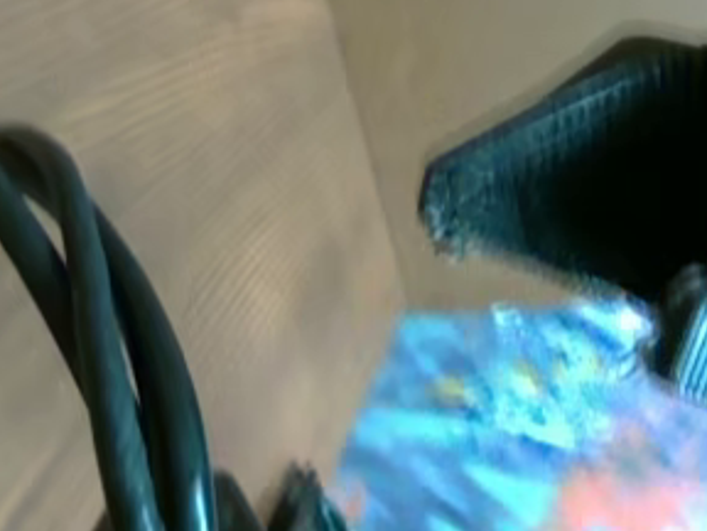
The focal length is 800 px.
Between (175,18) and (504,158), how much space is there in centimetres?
47.2

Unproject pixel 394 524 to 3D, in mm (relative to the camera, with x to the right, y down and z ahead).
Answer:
(56, 402, 1300)

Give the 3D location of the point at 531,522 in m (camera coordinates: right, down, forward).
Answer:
(0.243, 0.362, 1.221)

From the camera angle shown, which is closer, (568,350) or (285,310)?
(285,310)

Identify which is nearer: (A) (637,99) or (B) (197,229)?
(A) (637,99)

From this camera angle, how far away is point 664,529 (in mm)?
1169

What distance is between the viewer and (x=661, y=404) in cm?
108.0

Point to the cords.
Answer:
(116,345)

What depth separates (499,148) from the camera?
0.179 meters

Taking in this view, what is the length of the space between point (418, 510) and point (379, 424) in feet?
0.527

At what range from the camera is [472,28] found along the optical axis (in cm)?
90.8

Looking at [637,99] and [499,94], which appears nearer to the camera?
[637,99]

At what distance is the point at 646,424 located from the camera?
110.0 centimetres

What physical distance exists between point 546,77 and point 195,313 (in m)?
0.525

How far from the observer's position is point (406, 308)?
109.3cm

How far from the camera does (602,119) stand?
19.5 centimetres

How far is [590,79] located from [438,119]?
30.86 inches

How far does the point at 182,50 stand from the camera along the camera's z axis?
1.960 ft
